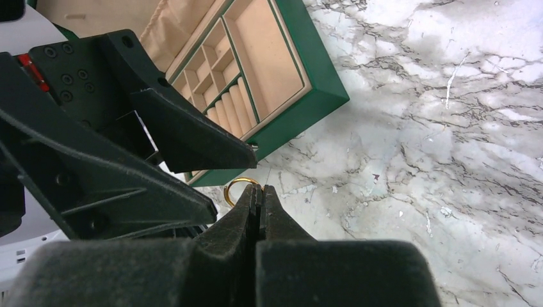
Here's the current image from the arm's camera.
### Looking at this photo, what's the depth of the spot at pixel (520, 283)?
18.8 cm.

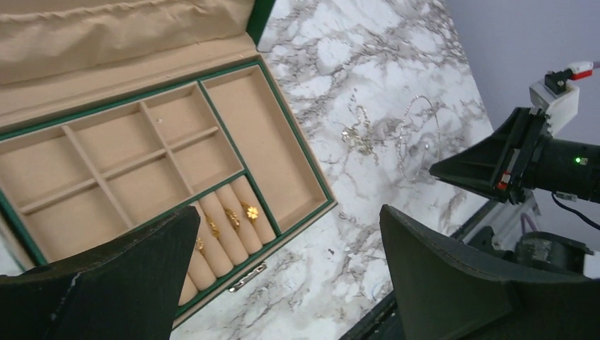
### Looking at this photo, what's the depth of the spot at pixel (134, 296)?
9.1 cm.

